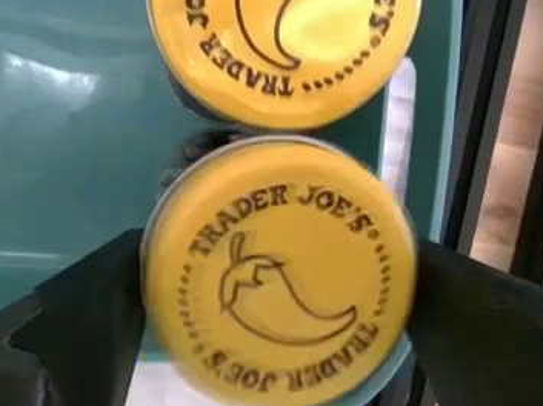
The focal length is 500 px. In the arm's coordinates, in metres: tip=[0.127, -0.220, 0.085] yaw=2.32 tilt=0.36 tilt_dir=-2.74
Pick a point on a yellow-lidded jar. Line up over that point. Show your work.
Yellow-lidded jar: pixel (279, 271)
Spot straight below the gripper: (275, 249)
Error right in the picture: about -0.005 m
Error up in the picture: about 0.001 m
Picture right, in the arm's axes = (cos(yaw), sin(yaw)) = (cos(2.32), sin(2.32)) = (-0.681, 0.732)
Picture up, in the arm's axes = (-sin(yaw), cos(yaw)) = (-0.732, -0.681)
Move = error right * picture right + error up * picture up = -0.005 * (-0.681, 0.732) + 0.001 * (-0.732, -0.681) = (0.003, -0.004) m
Target = tip + move = (0.127, -0.220) + (0.003, -0.004) = (0.130, -0.224) m
Distance to move = sqrt(0.003^2 + (-0.004)^2) = 0.005 m
Lined up before moving (within 0.02 m)? 0.005 < 0.02, so yes
